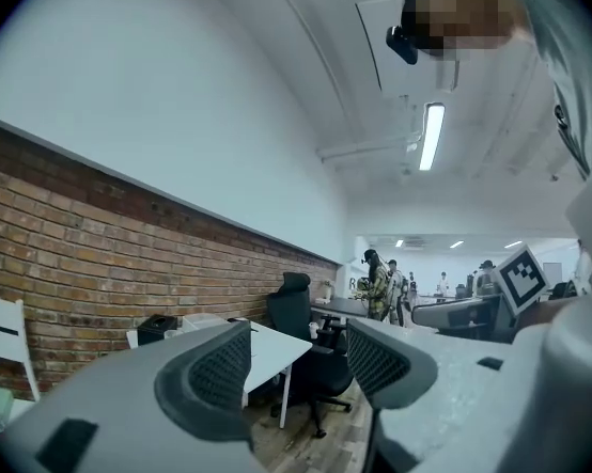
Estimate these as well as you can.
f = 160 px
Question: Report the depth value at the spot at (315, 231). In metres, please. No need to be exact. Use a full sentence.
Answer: The z-distance from the camera to the spot at (315, 231) is 2.0 meters.

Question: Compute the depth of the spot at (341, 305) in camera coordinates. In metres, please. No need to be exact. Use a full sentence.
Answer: From the viewpoint of this photo, the spot at (341, 305) is 2.1 meters away.

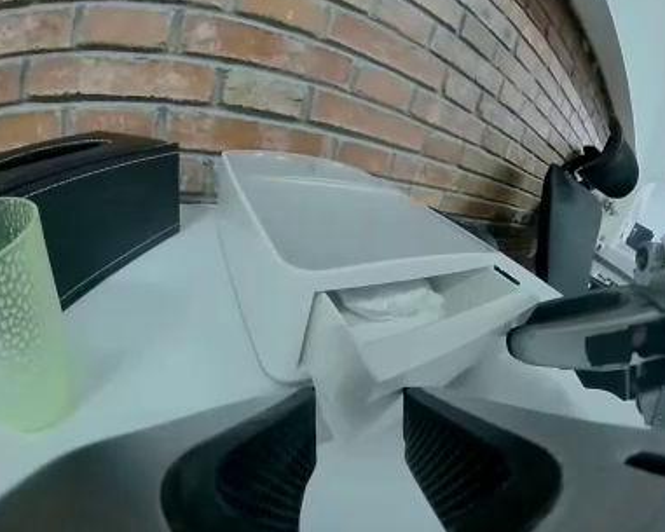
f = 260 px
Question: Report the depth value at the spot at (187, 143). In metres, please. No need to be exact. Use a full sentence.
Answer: The z-distance from the camera to the spot at (187, 143) is 0.3 meters.

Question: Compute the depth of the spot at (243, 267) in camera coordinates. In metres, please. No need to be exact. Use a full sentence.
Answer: From the viewpoint of this photo, the spot at (243, 267) is 0.2 meters away.

